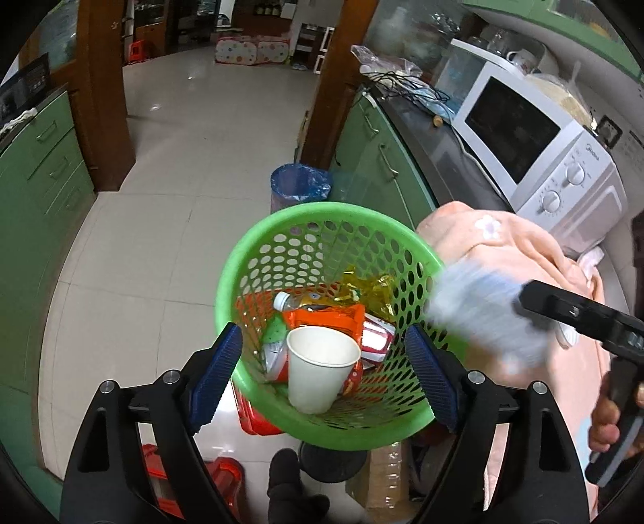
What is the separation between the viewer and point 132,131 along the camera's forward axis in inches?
52.27

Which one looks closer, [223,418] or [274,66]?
[223,418]

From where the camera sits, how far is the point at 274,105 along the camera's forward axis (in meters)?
1.952

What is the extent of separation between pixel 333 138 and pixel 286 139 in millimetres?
801

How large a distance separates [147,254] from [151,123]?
1.361 metres

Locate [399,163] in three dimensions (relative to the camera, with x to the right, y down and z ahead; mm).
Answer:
(164, -210, 493)

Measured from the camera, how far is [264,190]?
50.86 inches

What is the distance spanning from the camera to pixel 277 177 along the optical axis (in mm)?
1039

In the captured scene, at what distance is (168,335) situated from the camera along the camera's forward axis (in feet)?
2.527

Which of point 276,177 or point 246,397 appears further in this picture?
point 276,177

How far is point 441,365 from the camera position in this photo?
0.079 metres

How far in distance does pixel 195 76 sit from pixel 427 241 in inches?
132.34

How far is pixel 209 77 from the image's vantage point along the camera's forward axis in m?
2.152

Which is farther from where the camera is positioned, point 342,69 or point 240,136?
point 240,136

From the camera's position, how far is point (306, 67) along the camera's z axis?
2.961 metres

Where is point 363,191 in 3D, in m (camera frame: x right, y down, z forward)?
(0.115, -0.201, 0.699)

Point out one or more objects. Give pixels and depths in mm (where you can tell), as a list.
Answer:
- orange snack wrapper [328,319]: 284 mm
- blue liner [300,188]: 1129 mm
- yellow foil wrapper [364,284]: 345 mm
- green perforated basket [258,258]: 259 mm
- white microwave [539,137]
- carton [479,319]

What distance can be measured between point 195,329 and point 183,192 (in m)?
0.753
